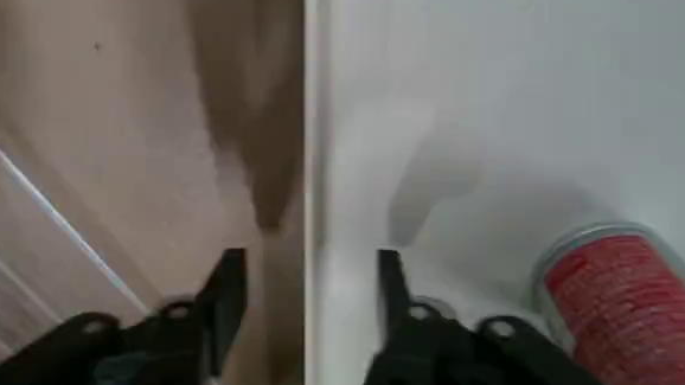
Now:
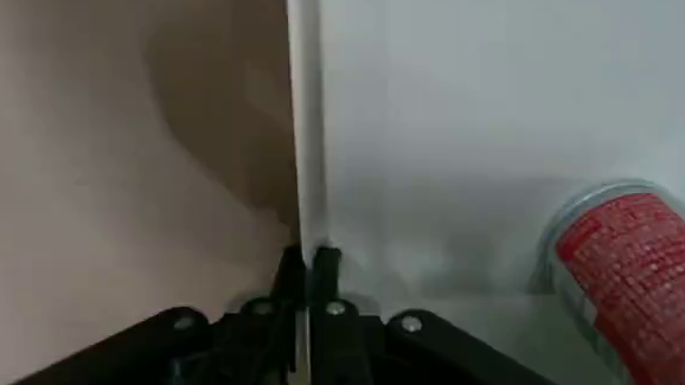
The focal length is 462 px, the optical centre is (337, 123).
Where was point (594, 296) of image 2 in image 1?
moved
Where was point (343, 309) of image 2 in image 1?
on the gripper
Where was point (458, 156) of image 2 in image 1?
out of view
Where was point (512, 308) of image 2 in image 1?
out of view
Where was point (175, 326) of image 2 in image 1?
on the gripper
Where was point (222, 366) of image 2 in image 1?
on the gripper
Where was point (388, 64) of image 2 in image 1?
out of view
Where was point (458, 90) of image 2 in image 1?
out of view
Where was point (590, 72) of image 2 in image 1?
out of view
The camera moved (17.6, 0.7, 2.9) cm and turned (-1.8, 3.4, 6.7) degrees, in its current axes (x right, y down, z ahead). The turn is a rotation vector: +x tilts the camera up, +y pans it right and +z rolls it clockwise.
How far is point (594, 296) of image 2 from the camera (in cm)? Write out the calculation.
In image 1: it moved, so can't triangulate
Depth ≈ 13.4 cm
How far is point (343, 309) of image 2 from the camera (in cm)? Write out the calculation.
In image 1: it moves with the camera, so can't triangulate
Depth ≈ 10.8 cm
